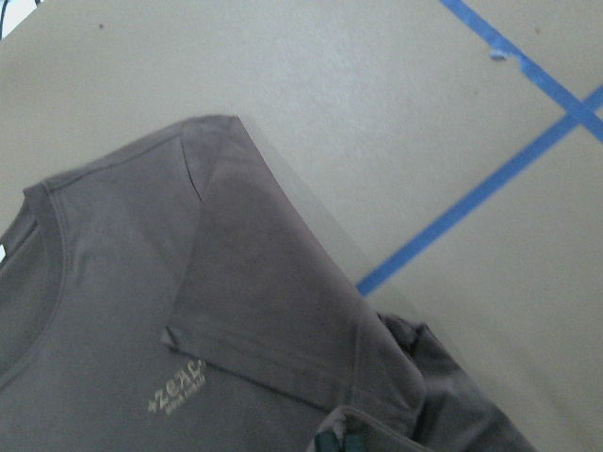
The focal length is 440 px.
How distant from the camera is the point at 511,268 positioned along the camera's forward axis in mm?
256

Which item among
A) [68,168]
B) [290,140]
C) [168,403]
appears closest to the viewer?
[168,403]

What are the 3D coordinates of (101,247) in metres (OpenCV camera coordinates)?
(-0.151, 0.017, 0.327)

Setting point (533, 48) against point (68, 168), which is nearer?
point (533, 48)

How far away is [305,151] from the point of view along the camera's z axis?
308 millimetres

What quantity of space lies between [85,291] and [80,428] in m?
0.093

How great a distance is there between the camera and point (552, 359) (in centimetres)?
24.0

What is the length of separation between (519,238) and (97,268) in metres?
0.289

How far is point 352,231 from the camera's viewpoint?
28.6cm

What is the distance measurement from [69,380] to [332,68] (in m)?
0.290

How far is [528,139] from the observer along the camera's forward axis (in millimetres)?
269

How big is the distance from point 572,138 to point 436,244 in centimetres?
10.3

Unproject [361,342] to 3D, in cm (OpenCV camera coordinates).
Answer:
(3.4, 6.8, 25.1)

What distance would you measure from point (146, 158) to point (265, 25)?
0.458ft

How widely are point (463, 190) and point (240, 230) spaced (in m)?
0.147

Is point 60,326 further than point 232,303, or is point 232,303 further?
point 60,326

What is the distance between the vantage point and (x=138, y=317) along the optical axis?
30.3 cm

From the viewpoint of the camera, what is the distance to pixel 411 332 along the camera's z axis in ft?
0.835

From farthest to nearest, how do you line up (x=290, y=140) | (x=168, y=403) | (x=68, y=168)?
(x=68, y=168) > (x=290, y=140) > (x=168, y=403)

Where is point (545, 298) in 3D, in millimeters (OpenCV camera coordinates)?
(138, 42, 248)

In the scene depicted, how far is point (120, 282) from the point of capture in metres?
0.315

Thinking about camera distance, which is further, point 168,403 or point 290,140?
point 290,140

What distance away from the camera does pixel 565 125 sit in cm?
26.5
